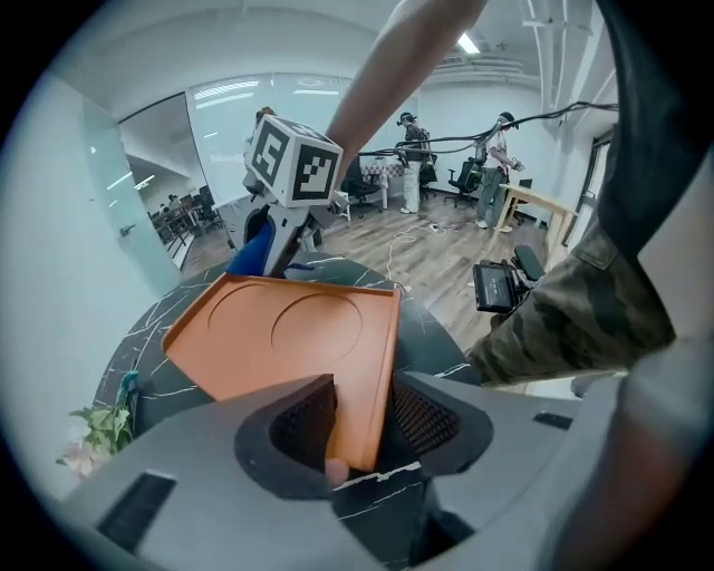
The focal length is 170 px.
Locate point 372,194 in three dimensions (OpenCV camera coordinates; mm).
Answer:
(214, -1677, 2776)

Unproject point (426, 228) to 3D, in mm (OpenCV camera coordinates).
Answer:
(918, -830, 2157)

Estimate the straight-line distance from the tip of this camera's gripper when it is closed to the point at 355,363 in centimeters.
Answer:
1.4

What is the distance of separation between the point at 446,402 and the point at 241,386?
141mm

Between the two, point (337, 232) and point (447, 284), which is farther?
point (337, 232)

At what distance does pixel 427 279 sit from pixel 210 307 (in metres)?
1.462

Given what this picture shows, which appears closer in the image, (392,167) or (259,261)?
(259,261)

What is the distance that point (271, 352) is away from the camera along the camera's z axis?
0.127m

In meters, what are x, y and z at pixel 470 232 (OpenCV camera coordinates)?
(1.523, -0.772, 2.024)

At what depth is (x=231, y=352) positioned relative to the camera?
127mm

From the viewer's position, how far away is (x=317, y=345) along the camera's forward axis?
132mm

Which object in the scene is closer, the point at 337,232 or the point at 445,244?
the point at 445,244

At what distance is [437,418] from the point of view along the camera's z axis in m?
0.063

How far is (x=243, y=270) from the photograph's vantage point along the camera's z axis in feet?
0.668

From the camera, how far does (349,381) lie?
10.7cm

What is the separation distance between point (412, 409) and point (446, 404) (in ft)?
0.115

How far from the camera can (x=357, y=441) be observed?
78 millimetres

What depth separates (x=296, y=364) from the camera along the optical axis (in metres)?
0.119

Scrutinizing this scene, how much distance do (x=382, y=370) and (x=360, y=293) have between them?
7.8 cm

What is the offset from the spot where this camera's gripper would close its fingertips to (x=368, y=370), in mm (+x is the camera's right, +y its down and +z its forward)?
(-2, 7, 5)

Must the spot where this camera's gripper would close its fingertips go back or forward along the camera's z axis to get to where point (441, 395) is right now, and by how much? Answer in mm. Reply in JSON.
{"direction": "back", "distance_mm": 42}

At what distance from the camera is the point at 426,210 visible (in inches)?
105.87

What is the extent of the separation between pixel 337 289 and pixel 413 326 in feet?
0.383

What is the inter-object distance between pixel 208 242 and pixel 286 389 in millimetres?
4097

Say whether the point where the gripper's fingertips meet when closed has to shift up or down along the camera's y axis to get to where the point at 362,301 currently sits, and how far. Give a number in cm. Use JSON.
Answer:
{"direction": "up", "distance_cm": 4.0}

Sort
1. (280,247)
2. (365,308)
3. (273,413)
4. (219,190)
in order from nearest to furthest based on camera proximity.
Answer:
(273,413) → (365,308) → (280,247) → (219,190)

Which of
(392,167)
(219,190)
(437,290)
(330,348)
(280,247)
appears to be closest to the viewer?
(330,348)
